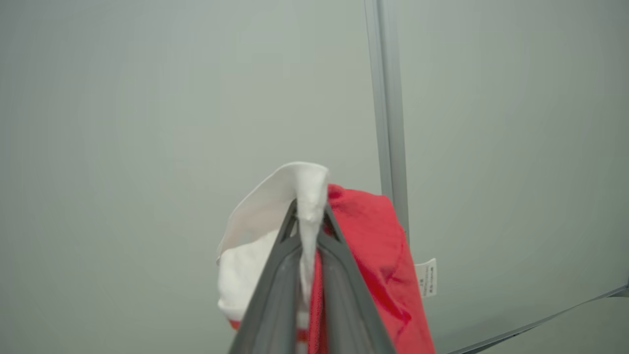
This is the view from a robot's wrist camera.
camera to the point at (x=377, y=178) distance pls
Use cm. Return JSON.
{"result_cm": 54.6}
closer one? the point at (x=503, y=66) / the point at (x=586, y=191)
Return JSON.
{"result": "point at (x=503, y=66)"}
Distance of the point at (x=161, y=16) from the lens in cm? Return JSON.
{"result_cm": 40.3}
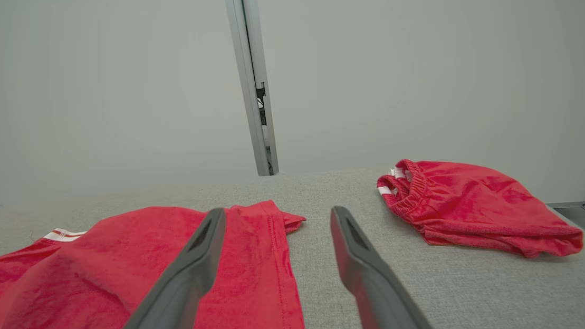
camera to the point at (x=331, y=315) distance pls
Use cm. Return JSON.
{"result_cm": 21.0}
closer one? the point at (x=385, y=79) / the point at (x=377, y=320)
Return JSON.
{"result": "point at (x=377, y=320)"}
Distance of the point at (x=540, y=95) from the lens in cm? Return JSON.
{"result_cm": 70.7}
